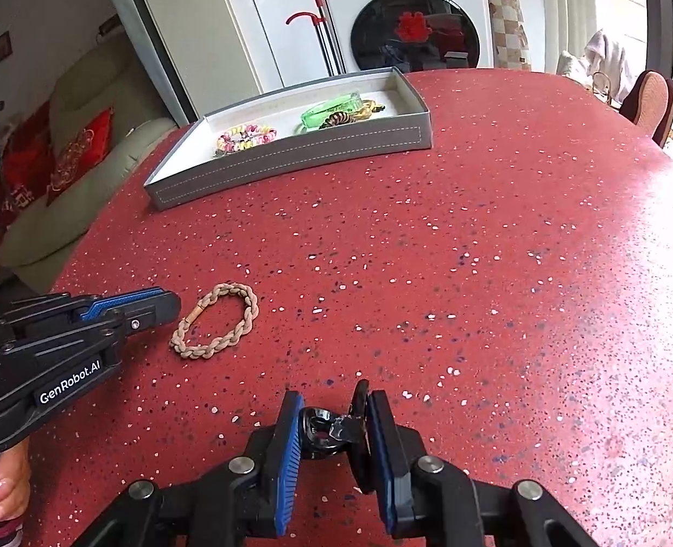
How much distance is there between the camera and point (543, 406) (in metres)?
0.120

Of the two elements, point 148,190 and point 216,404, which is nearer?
point 216,404

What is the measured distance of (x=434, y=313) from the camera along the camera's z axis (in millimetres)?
168

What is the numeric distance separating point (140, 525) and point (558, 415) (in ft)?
0.519

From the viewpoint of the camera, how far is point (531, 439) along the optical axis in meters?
0.112

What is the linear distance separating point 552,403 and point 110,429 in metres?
0.250

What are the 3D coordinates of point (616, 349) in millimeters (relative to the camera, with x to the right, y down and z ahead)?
(146, 33, 125)

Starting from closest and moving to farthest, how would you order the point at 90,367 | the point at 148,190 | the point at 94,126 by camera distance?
the point at 90,367 < the point at 148,190 < the point at 94,126

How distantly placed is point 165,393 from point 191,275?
9.7 centimetres

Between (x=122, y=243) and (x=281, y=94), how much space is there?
0.298 meters

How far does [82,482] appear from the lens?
0.135 metres

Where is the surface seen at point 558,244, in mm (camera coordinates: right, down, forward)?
(142, -24, 180)

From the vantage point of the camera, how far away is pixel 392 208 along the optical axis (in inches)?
9.23

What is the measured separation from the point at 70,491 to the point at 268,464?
0.197 m

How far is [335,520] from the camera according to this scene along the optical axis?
0.109m

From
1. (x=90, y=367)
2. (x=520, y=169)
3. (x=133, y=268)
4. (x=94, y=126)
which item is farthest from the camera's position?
(x=94, y=126)

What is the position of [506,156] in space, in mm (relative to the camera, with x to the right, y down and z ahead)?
(149, -108, 258)

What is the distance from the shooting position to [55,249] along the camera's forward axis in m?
0.981

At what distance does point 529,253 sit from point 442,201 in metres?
0.075

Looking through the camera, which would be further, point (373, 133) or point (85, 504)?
point (373, 133)

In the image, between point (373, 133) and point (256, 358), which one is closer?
point (256, 358)

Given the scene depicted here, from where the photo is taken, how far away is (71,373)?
93 mm

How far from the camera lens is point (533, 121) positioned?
0.989ft
